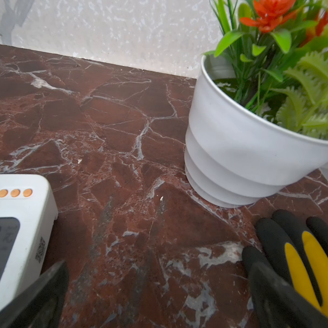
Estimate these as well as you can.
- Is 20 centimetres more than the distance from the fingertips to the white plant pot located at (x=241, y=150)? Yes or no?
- yes
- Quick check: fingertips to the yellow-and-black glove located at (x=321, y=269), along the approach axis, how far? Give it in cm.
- 4.1 centimetres more.
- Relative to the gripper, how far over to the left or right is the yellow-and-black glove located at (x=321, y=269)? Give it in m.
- I'd say 0.137 metres to the right.
